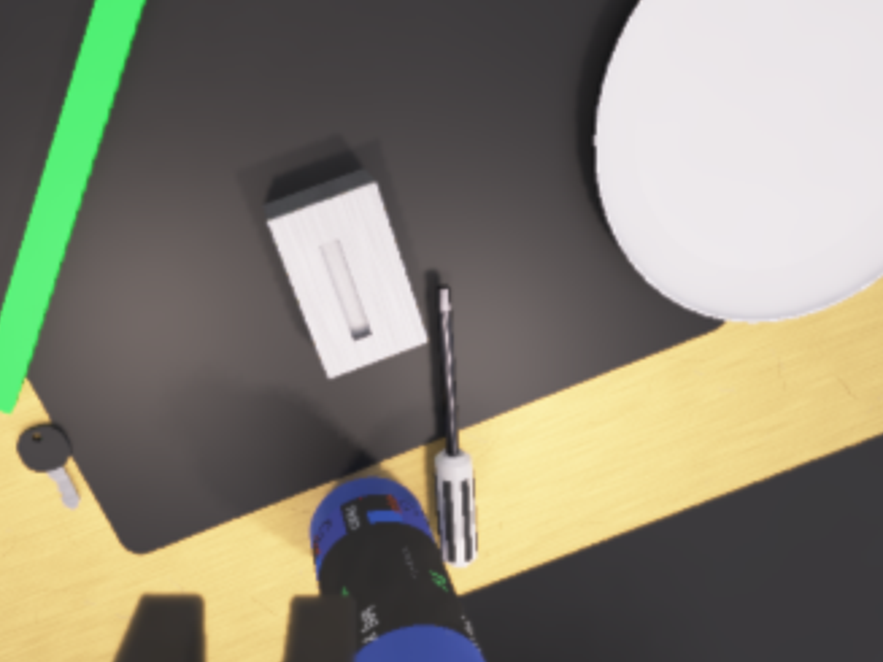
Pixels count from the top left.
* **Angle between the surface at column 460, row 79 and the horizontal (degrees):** 0°
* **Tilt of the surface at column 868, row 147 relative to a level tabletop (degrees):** 0°
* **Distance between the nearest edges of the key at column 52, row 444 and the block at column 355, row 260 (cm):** 11 centimeters
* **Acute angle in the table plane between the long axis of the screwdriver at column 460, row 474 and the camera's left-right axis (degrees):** 87°
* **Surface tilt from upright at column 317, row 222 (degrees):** 89°
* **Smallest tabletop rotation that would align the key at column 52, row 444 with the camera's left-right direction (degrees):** 75°
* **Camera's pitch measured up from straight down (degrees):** 25°
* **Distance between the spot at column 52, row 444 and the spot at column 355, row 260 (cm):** 15 centimeters
